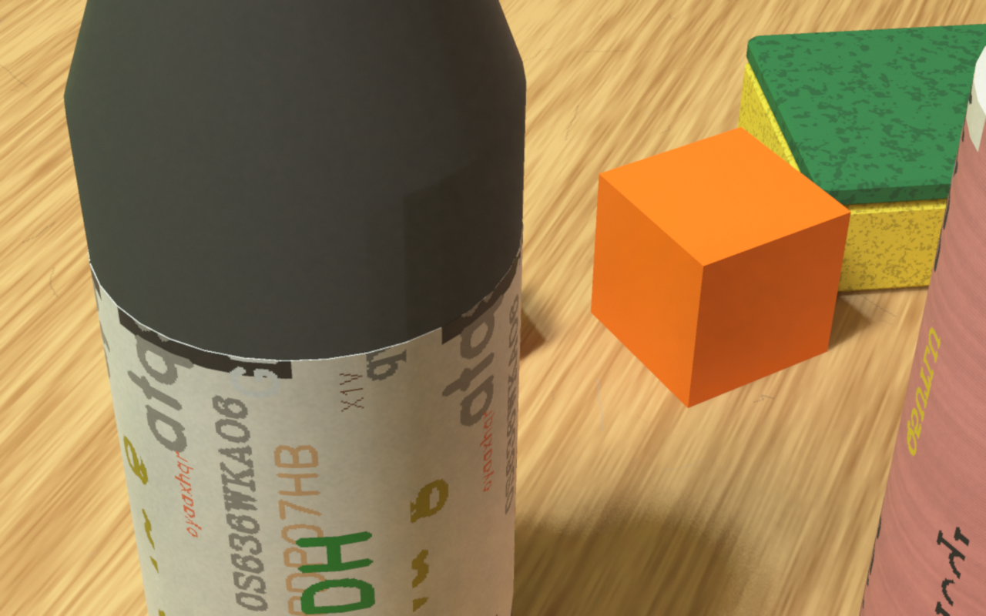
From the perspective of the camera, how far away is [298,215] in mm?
203

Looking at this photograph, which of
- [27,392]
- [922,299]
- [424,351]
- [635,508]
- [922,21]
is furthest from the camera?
[922,21]

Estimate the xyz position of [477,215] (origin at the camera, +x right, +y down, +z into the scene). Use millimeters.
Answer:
(-2, -12, 217)

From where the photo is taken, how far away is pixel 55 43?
0.51m

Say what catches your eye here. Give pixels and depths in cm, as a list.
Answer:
- block (716,263): 36.0 cm

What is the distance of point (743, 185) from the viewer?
382mm

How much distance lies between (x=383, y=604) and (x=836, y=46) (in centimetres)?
25.0

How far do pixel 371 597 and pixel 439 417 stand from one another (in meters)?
0.03

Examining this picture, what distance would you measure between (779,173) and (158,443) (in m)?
0.19

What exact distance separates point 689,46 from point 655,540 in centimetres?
20.3

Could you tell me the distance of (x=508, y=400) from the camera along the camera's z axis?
0.25 meters

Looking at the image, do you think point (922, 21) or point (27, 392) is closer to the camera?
point (27, 392)

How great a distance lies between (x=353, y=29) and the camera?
0.646 ft

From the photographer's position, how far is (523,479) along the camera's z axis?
0.36 m

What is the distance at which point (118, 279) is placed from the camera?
221 millimetres

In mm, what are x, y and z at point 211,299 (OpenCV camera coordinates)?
(-35, -1, 212)

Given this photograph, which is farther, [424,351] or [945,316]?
[945,316]

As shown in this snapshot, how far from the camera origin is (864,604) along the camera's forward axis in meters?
0.31
